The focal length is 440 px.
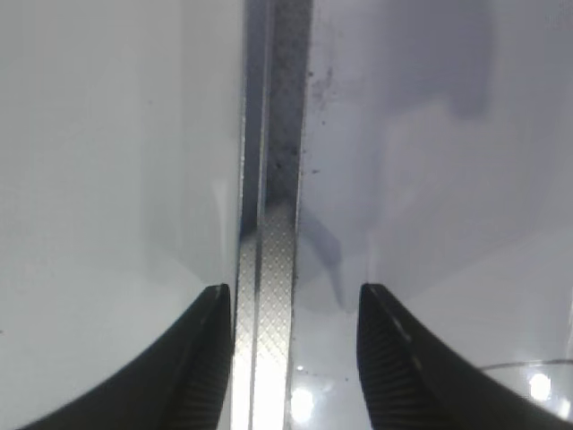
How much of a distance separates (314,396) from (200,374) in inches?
2.52

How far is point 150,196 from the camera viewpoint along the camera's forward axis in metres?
0.122

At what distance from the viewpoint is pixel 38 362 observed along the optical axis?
12.9 centimetres

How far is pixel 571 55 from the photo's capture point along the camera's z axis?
0.123m

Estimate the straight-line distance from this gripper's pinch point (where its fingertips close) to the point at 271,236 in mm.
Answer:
23

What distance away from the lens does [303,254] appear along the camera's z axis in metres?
0.127

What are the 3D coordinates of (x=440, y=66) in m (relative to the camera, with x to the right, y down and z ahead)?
(0.042, -0.036, 0.119)

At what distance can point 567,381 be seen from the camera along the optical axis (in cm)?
14.8

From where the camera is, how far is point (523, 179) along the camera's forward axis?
129 millimetres

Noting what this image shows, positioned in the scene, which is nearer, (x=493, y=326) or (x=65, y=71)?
(x=65, y=71)

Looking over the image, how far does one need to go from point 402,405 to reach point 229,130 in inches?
3.06

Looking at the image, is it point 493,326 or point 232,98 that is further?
point 493,326

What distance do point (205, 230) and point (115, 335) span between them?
0.041 metres

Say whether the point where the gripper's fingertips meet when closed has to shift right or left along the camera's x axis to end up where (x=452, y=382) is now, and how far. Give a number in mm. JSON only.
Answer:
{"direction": "right", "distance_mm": 25}

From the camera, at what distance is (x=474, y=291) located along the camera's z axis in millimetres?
136

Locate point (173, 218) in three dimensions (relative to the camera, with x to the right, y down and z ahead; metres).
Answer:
(-0.032, 0.005, 0.124)

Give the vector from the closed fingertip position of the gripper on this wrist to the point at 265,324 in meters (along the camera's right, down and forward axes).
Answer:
(-0.009, 0.005, 0.011)

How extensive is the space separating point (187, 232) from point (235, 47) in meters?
0.052

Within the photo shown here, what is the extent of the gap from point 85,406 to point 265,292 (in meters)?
0.067

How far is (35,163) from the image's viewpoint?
11.7 cm

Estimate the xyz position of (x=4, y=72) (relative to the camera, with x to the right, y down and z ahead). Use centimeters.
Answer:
(-7.1, -3.2, 11.1)

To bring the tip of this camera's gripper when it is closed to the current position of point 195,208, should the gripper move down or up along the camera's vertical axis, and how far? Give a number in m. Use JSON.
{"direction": "up", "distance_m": 0.029}

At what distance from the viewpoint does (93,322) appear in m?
0.128

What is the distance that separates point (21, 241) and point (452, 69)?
12.6cm
